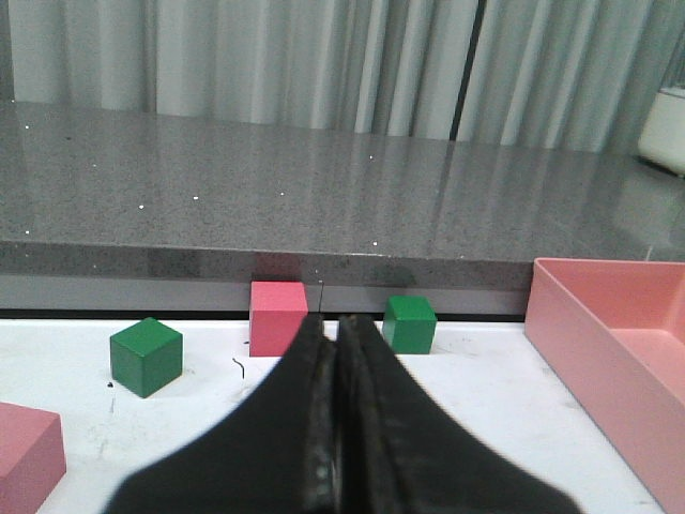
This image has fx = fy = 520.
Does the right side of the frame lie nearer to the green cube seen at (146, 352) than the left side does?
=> no
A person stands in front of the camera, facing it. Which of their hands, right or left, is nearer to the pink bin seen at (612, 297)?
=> left
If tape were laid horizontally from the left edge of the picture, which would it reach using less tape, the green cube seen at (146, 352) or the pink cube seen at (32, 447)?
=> the pink cube
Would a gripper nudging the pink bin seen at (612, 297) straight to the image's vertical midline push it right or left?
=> left
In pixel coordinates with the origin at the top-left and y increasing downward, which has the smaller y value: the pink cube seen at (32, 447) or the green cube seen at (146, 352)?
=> the green cube
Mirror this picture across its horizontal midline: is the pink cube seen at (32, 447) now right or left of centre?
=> left
